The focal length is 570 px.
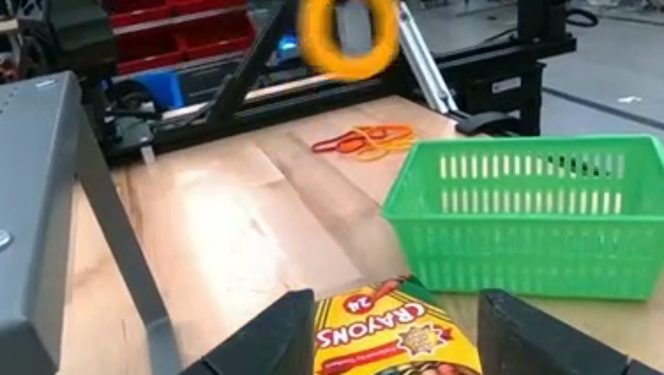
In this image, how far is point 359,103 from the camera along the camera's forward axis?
71.1 centimetres

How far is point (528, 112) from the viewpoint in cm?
78.7

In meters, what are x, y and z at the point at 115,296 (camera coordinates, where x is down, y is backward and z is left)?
(0.073, -0.384, 0.145)

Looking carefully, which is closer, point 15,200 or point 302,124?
point 15,200

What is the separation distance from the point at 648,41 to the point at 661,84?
98.0 centimetres

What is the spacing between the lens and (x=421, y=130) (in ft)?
1.95

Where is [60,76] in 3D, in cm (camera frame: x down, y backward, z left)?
(-4.8, -25.6, 11.9)

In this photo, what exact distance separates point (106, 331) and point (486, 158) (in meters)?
0.27

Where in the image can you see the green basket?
(539, 214)

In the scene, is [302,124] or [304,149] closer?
[304,149]

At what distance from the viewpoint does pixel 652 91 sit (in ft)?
9.92

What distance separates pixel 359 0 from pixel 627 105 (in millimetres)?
3063

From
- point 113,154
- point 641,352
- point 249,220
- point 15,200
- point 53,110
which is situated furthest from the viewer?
point 113,154

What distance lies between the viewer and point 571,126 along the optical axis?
9.103ft

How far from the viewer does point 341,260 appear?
380mm

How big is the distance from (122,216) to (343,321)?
13.2 cm

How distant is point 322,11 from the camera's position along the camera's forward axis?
0.25m

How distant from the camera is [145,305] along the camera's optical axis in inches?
13.27
